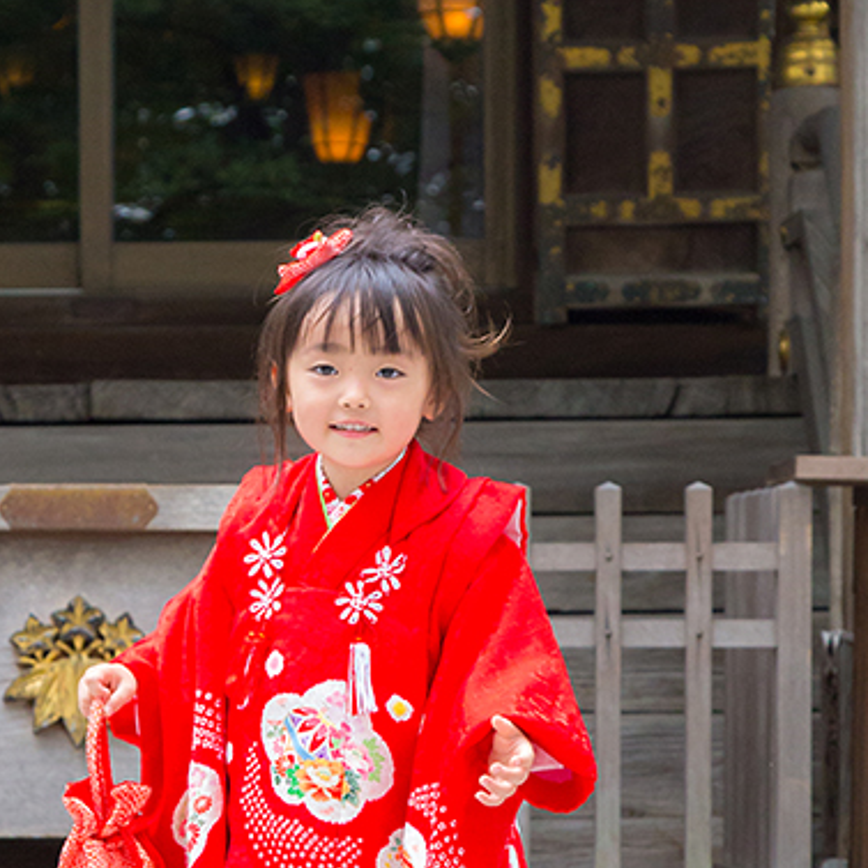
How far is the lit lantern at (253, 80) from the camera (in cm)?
809.4
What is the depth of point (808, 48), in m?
6.90
